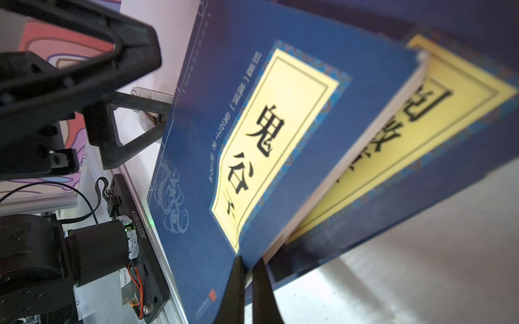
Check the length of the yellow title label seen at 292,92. I'd guess 9.5cm.
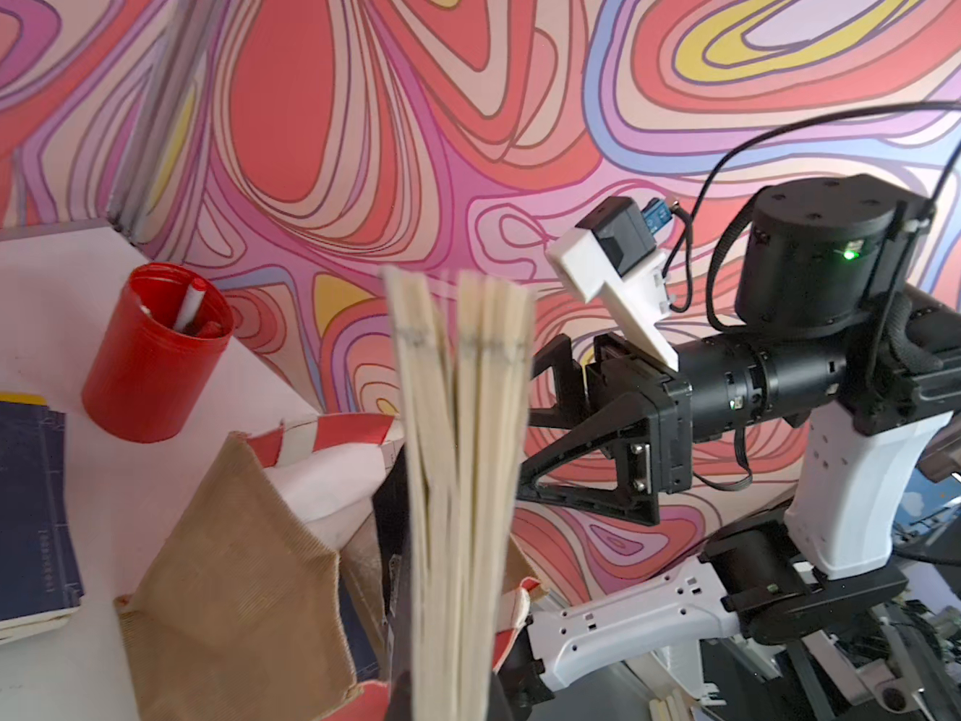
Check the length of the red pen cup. I'd guess 18.4cm.
